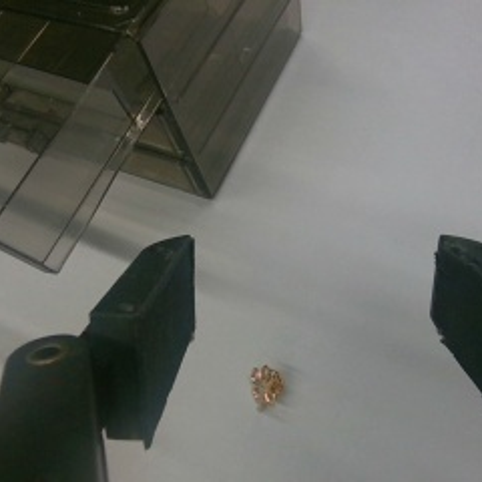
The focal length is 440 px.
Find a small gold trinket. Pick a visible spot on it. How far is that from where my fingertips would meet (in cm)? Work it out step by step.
Where the fingertips would meet: pixel (311, 265), depth ≈ 11.2 cm
Small gold trinket: pixel (268, 386), depth ≈ 18.3 cm
Forward = object depth - fingertip depth = 18.3 - 11.2 = 7.1 cm
Right of the fingertips ≈ -1.2 cm
Down from the fingertips ≈ 5.5 cm
Straight-line distance = sqrt(forward^2 + right^2 + down^2) = sqrt(7.1^2 + (-1.2)^2 + 5.5^2) = 9.1 cm
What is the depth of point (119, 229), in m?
0.233
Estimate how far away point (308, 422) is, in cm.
18.2
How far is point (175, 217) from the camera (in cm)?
23.2
